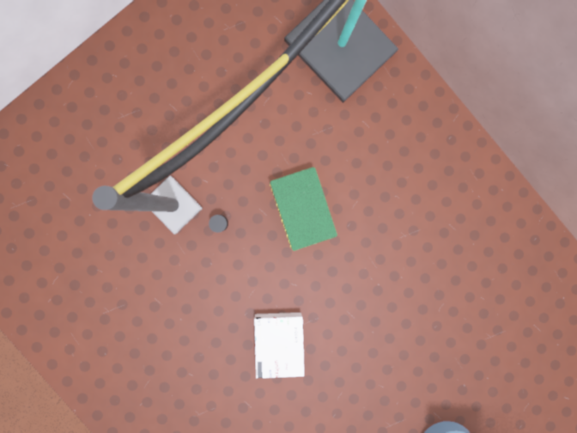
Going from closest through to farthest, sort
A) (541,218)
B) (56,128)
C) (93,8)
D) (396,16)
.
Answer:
1. (93,8)
2. (56,128)
3. (541,218)
4. (396,16)

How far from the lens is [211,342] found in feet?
1.95

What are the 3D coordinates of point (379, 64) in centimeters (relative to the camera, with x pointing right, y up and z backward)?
(13.4, 22.3, -59.1)

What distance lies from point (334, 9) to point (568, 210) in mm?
760

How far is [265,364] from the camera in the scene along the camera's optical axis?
1.871 feet

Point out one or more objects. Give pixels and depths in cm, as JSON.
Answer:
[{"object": "cap", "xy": [218, 223], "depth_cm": 56.4}, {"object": "sponge", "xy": [303, 209], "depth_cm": 56.9}, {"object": "box", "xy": [279, 345], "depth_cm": 57.1}]

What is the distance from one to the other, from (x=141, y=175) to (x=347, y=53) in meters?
0.38

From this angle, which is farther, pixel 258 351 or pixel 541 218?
pixel 541 218

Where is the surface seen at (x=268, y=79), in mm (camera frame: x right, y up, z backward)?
(-22, 146, -426)

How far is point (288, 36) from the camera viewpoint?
0.58 meters

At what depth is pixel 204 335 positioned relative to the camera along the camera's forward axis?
0.59 metres

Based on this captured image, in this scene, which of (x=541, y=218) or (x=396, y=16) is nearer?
(x=541, y=218)

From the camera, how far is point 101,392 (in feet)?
1.92

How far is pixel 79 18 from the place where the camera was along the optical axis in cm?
53.8

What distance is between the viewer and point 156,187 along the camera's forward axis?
0.59m

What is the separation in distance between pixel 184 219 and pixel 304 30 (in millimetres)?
306

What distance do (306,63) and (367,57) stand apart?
3.49 inches

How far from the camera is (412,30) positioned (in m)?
0.88
